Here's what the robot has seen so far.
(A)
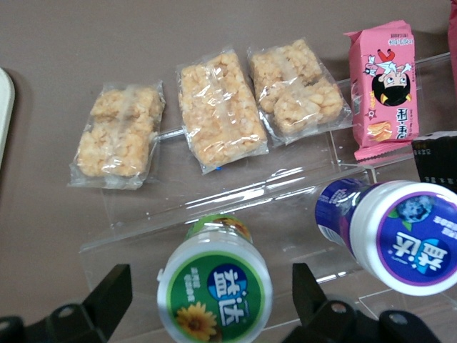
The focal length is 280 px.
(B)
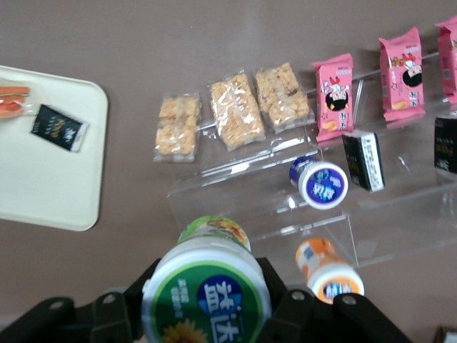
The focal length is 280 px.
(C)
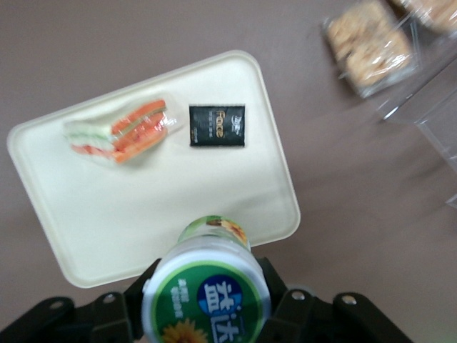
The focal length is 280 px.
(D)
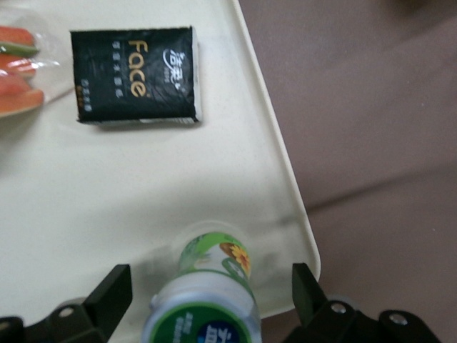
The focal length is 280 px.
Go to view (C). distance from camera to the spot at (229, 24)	14.1 inches
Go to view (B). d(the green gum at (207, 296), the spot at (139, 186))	16.2 inches
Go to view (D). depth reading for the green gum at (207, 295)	4.4 inches
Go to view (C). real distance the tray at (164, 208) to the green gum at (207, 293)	12.2 inches
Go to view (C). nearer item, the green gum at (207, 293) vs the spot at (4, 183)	The green gum at (207, 293)
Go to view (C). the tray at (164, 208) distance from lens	16.1 inches
